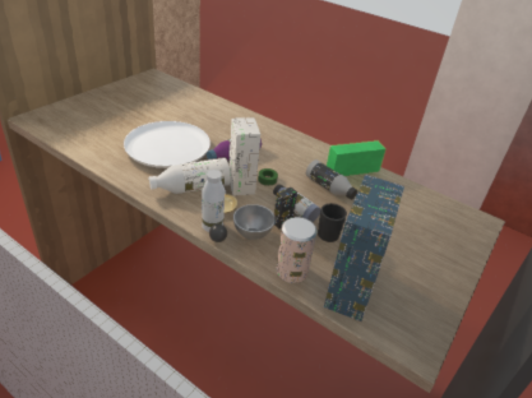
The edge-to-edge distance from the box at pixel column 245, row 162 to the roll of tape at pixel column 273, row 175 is 1.8cm.
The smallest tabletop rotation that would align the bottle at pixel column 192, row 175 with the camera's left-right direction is 21 degrees.
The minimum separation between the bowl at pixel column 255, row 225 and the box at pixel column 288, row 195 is 1.4cm.
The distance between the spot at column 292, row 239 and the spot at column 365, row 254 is 14.3cm.
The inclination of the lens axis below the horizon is 39 degrees.
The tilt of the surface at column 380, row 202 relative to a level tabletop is 0 degrees.
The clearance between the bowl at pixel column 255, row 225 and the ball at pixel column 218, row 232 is 1.8cm.
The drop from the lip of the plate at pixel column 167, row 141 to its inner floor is 1.8cm.
